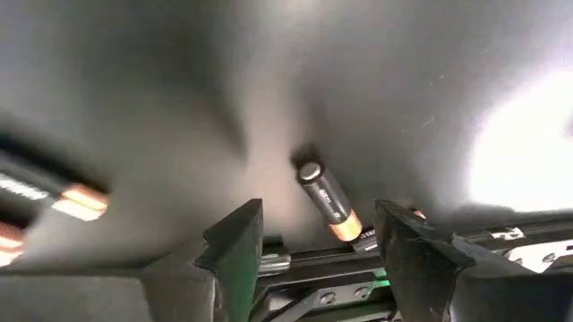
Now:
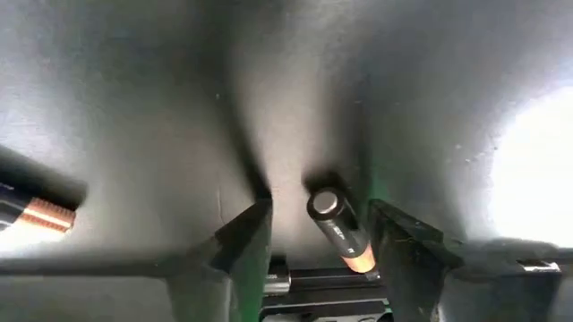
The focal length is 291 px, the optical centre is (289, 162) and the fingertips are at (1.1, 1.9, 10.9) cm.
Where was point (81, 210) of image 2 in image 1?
[110, 195]
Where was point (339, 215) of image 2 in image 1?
[323, 179]
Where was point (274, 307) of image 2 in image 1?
[277, 284]
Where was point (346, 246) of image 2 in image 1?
[331, 210]
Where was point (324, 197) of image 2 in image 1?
[308, 167]
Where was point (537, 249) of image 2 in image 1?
[500, 214]
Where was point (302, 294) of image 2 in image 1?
[301, 271]
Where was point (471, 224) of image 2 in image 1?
[441, 189]
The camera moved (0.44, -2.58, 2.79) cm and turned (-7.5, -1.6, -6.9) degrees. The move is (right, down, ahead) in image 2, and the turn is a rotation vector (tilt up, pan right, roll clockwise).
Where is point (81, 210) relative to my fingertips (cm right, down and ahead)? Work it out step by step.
Match in image 1: (110, 195)
Lens distortion: small
With the camera's turn undone = (110, 195) rotated by (7.5, 1.6, 6.9) degrees = (121, 136)
Shift in y = 136 - 210 = -74 px
Pixels from centre = 136 - 162 = -26 px
Depth = (focal length * move down - pixels from centre * move ahead) / shift = (291 * (-2.58) - (-26) * 2.79) / (-74) = (-750.78 - (-72.54)) / (-74) = -678.24 / (-74) = 9.2 cm
Right of the camera: about -6.7 cm
Down from the camera: about 1.5 cm
From the fingertips = (right, down, depth) - fingertips = (-6.7, 1.5, 9.2) - (1.1, 1.9, 10.9) = (-7.8, -0.4, -1.7) cm
Between the fingers? no
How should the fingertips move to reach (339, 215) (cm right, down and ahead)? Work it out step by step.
Match in image 1: (323, 179)
Lens distortion: small
With the camera's turn undone = (323, 179) rotated by (7.5, 1.6, 6.9) degrees = (331, 145)
Shift in y = 145 - 215 = -70 px
Pixels from centre = 145 - 162 = -17 px
Depth = (focal length * move down - pixels from centre * move ahead) / shift = (291 * (-2.58) - (-17) * 2.79) / (-70) = (-750.78 - (-47.43)) / (-70) = -703.35 / (-70) = 10.0 cm
Right of the camera = (x - centre x) * depth / focal length = (339 - 289) * 10.0 / 291 = 1.7 cm
Down from the camera = (y - centre y) * depth / focal length = (215 - 162) * 10.0 / 291 = 1.8 cm
From the fingertips = (right, down, depth) - fingertips = (1.7, 1.8, 10.0) - (1.1, 1.9, 10.9) = (0.6, -0.1, -0.9) cm
Between the fingers? yes
